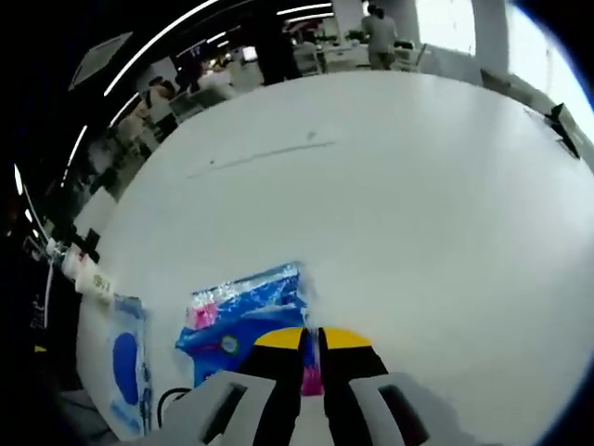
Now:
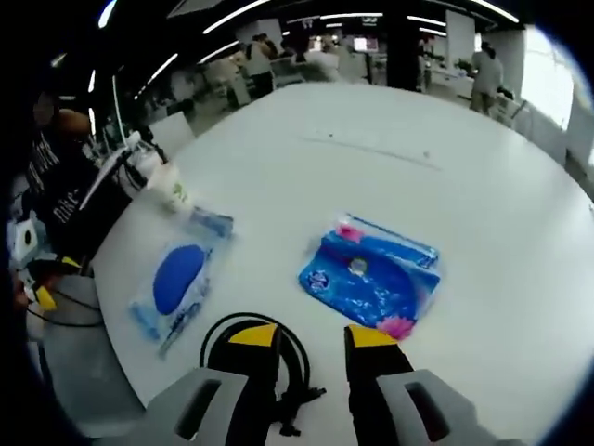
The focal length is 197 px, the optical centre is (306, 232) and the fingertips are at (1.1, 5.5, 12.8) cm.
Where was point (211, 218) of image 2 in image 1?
[126, 302]
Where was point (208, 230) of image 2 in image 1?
[128, 315]
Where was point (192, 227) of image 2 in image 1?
[118, 315]
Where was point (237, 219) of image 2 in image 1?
[147, 293]
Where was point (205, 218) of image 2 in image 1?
[122, 303]
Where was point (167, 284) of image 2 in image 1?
[123, 376]
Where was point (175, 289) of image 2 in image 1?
[129, 379]
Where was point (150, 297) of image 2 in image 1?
[118, 392]
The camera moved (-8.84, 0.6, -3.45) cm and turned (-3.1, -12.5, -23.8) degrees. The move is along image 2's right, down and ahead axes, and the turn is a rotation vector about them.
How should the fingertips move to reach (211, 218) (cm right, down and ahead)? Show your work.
Same point in image 1: (126, 302)
Lens distortion: too large to triangulate
Estimated depth ≈ 25.9 cm
Right of the camera ≈ -13.8 cm
Down from the camera ≈ -1.9 cm
From the fingertips = (right, down, depth) − fingertips = (-13.8, -1.9, 25.9) − (1.1, 5.5, 12.8) = (-14.9, -7.4, 13.1) cm
Between the fingers? no
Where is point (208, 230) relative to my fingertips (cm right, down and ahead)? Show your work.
Same point in image 1: (128, 315)
Lens distortion: too large to triangulate
Estimated depth ≈ 25.8 cm
Right of the camera ≈ -14.2 cm
Down from the camera ≈ -0.2 cm
From the fingertips = (right, down, depth) − fingertips = (-14.2, -0.2, 25.8) − (1.1, 5.5, 12.8) = (-15.3, -5.7, 13.0) cm
Between the fingers? no
